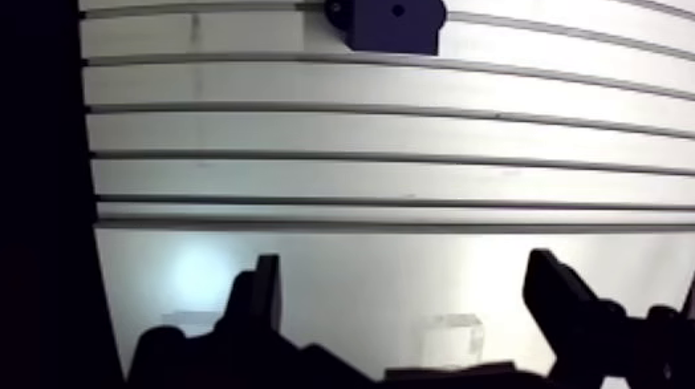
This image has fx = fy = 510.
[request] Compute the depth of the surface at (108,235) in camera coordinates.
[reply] Maybe 51.5 centimetres.
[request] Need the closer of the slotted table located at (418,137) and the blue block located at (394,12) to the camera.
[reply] That would be the blue block.
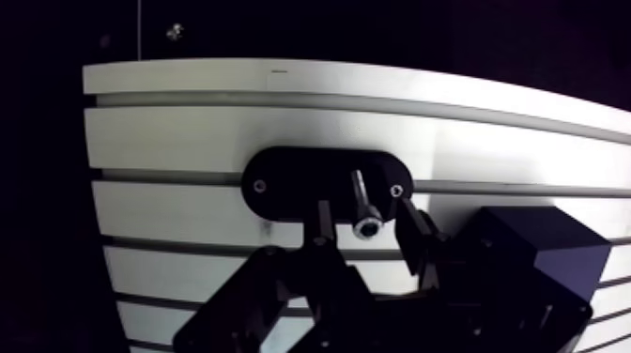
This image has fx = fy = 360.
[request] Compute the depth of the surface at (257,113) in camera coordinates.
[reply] Maybe 21.0 centimetres.
